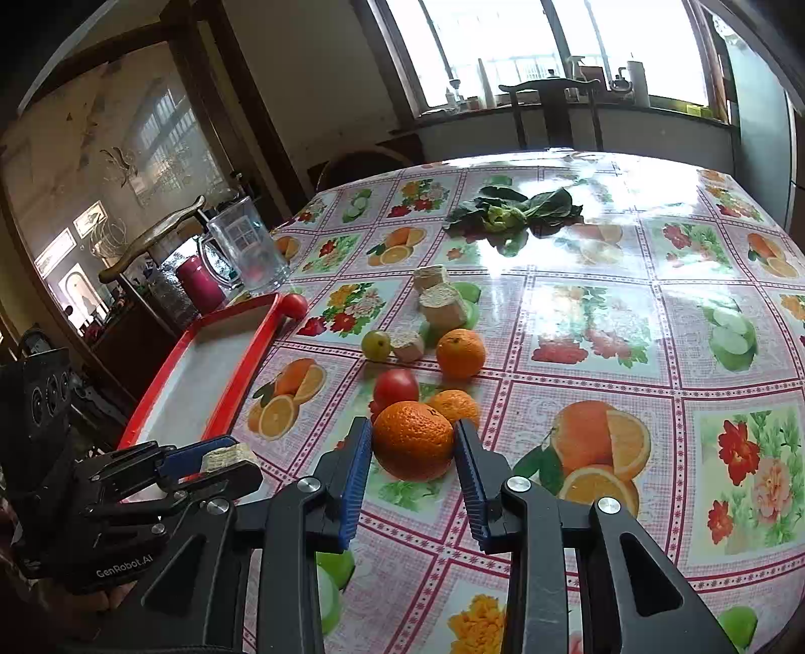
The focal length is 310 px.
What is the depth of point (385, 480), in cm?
18.0
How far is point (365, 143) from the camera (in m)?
1.50
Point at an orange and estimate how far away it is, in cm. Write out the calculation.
Position in the image: (412, 436)
Edges: (411, 481), (414, 401)
Size in pixels = √((414 − 411)² + (481 − 401)²) = 80 px
Real size ≈ 3.2 cm
Distance from the camera = focal length × real size / size in pixels = 310 × 3.2 / 80 = 12.4 cm
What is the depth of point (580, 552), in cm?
6.1
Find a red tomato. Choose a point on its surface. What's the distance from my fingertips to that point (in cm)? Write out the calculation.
Where the fingertips would meet: at (412, 431), depth ≈ 12.9 cm
Red tomato: at (395, 385), depth ≈ 19.9 cm
Ahead = object depth − fingertip depth = 19.9 − 12.9 = 7.0 cm
Right of the fingertips ≈ -1.0 cm
Down from the fingertips ≈ -1.2 cm
Distance = √(ahead² + right² + down²) = √(7.0² + (-1.0)² + (-1.2)²) = 7.2 cm
